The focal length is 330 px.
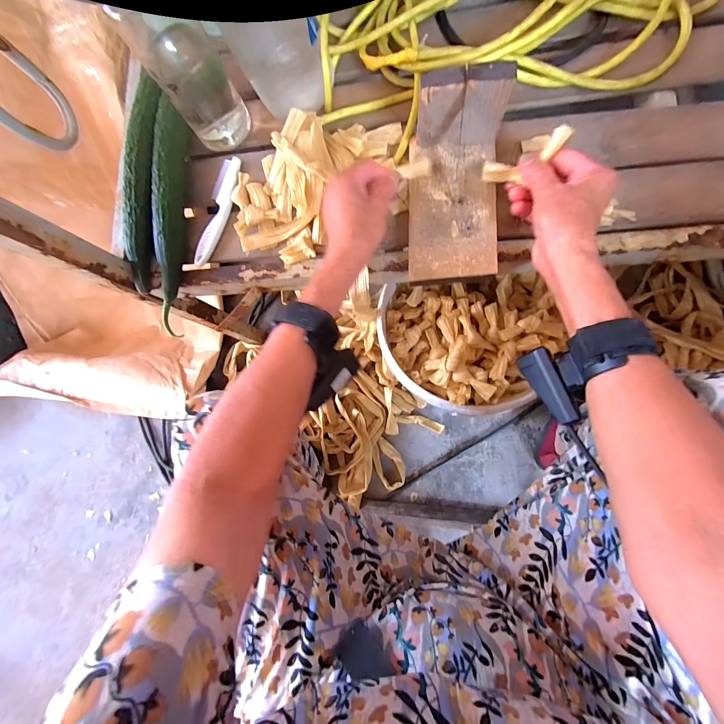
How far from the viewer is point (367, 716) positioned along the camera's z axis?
18.0cm

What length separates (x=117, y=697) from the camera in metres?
0.125

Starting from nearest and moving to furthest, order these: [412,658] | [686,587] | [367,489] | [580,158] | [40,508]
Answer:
[686,587] < [412,658] < [580,158] < [367,489] < [40,508]

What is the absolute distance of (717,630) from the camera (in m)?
0.162

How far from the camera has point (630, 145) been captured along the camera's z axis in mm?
330

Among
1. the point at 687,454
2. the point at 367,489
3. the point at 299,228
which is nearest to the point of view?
the point at 687,454

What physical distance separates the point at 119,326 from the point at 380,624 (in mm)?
820

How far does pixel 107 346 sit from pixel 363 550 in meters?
0.777

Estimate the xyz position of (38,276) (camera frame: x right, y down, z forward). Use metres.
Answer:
(-0.733, -0.194, 0.739)

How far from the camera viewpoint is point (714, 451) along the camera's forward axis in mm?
197

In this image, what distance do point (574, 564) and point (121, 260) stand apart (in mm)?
549

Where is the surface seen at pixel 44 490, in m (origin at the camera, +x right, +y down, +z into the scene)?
(-0.729, 0.295, 0.749)

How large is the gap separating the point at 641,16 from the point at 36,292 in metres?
1.116

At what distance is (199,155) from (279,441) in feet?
1.234

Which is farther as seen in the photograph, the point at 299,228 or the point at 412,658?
the point at 299,228

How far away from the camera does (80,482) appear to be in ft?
2.487

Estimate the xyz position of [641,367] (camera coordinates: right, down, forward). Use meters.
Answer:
(0.193, 0.004, 0.225)

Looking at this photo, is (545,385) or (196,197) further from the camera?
(196,197)

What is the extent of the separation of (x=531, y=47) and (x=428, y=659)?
0.580 meters

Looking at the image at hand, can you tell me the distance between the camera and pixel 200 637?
0.152 metres

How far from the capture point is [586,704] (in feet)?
0.749

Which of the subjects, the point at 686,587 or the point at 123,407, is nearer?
the point at 686,587

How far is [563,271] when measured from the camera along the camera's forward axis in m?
0.263
